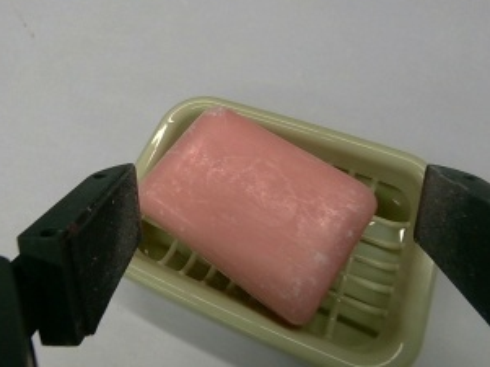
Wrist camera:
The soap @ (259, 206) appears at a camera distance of 12 cm.
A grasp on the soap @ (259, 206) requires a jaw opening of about 5 cm.
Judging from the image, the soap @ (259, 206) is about 7 cm long.
